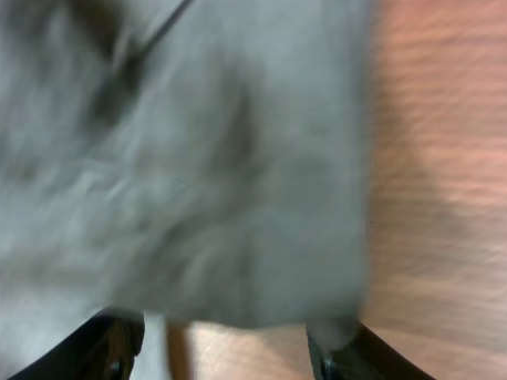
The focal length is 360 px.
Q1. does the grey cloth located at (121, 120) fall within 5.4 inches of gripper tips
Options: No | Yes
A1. Yes

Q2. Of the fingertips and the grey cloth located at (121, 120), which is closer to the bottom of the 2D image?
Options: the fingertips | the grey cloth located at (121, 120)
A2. the fingertips

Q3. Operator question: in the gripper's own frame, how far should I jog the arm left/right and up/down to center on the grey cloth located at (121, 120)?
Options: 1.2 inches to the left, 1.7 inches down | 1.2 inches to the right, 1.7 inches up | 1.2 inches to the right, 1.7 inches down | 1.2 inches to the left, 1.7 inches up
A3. 1.2 inches to the left, 1.7 inches up

